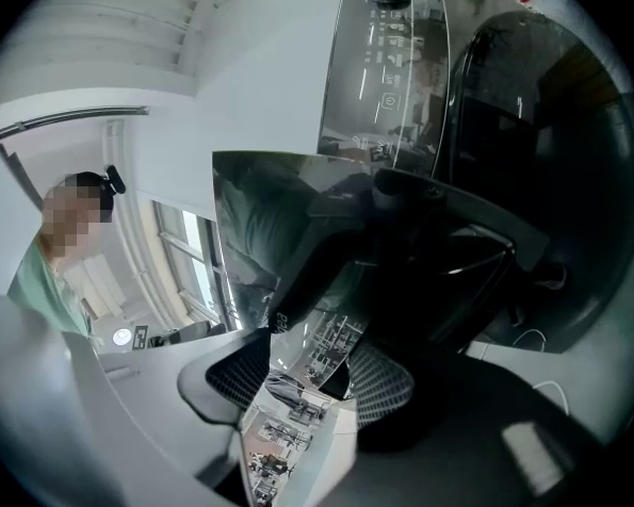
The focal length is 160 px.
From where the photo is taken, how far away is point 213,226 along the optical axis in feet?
5.71

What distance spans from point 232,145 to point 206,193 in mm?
534

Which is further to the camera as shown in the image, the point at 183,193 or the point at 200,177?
the point at 183,193

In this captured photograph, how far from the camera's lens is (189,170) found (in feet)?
3.80

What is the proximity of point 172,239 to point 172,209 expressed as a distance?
647 millimetres

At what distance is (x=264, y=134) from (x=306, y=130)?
11.39 inches

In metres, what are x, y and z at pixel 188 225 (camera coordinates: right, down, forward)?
(-1.913, -0.411, 1.954)

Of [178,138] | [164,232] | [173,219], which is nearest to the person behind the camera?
[178,138]

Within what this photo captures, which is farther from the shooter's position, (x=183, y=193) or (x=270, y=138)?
(x=183, y=193)

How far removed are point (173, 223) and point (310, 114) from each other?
9.307 feet

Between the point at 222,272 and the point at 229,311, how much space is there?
0.78 meters

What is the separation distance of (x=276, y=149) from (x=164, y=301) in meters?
4.33

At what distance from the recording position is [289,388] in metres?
2.11

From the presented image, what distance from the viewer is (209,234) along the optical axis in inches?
69.63

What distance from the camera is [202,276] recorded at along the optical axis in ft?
7.63

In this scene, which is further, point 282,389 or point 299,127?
point 282,389

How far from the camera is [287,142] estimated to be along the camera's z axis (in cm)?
83.9

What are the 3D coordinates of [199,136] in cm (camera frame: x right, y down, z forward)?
(-98.7, -99.6, 97.2)

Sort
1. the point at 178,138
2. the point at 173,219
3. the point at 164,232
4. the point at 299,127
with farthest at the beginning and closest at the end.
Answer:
the point at 164,232 → the point at 173,219 → the point at 178,138 → the point at 299,127

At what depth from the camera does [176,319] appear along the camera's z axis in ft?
10.20

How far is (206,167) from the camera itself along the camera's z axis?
108.7 cm

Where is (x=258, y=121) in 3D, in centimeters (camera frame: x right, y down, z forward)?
(-37.0, -85.7, 82.0)

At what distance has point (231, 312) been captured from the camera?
2364 millimetres
